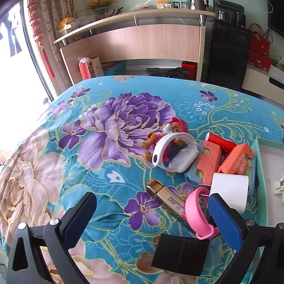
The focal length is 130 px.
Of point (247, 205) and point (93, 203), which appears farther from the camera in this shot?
point (247, 205)

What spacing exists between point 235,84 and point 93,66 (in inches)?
52.99

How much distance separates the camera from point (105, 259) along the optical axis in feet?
0.348

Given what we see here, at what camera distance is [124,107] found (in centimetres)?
28.5

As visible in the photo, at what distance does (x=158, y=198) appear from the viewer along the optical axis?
14.3 centimetres

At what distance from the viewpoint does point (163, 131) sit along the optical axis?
0.192 meters

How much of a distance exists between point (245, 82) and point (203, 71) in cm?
43.9

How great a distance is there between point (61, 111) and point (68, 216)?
333mm

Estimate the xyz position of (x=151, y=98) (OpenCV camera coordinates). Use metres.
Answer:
(0.020, -0.100, 0.294)

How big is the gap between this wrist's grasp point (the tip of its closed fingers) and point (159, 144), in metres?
0.056

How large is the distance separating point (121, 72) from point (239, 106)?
155.6cm

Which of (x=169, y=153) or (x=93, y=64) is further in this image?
(x=93, y=64)

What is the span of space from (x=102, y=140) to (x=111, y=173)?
7.1 cm

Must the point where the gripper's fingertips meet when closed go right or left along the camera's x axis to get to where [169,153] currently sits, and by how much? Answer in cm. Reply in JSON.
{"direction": "right", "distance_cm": 2.9}

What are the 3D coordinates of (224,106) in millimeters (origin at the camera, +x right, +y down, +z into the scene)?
(179, -83, 250)

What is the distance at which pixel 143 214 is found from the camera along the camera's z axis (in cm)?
14.1

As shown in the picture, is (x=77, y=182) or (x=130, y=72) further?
(x=130, y=72)

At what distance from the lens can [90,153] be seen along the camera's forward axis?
21.5 centimetres

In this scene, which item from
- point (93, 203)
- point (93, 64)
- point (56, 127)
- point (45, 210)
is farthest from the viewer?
point (93, 64)

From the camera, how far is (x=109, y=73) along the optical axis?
4.348ft

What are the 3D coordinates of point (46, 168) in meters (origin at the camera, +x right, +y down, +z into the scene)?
(-0.180, 0.044, 0.203)

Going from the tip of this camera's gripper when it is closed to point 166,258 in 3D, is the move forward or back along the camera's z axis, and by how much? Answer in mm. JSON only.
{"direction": "back", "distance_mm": 39}

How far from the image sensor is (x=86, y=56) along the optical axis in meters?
1.218

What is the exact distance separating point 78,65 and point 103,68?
0.290 metres

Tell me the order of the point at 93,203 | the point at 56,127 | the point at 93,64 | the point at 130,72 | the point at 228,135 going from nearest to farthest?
the point at 93,203, the point at 228,135, the point at 56,127, the point at 93,64, the point at 130,72

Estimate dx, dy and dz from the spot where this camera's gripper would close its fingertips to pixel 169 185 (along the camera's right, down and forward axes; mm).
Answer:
(27, 10, 39)

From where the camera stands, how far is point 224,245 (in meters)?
0.099
